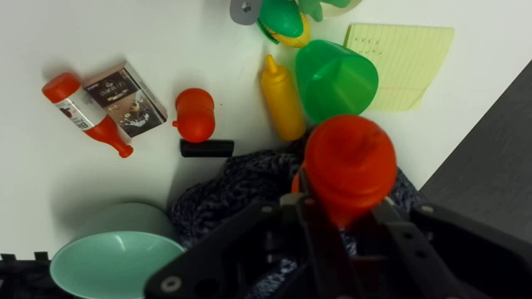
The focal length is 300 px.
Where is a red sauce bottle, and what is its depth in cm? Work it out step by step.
Position in the image: (351, 160)
Endpoints: (322, 123), (376, 205)
Size in pixels = √((376 − 322)² + (205 − 123)²) = 98 px
Physical size ≈ 4.0 cm
Depth = focal length × physical size / size in pixels = 300 × 4.0 / 98 = 12.2 cm
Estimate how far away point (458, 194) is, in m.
0.76
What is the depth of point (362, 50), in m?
0.37
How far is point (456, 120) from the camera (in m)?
0.47
